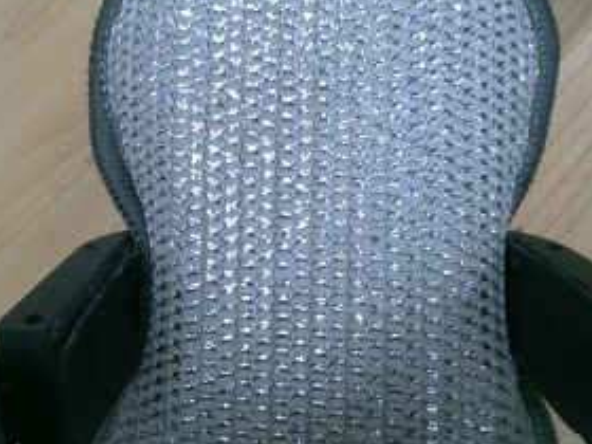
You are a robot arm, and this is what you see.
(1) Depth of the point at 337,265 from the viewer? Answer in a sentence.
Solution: It's 8.3 centimeters away.
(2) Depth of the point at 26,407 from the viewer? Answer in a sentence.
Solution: It's 6.0 centimeters away.
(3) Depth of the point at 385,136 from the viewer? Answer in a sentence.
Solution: It's 8.4 centimeters away.
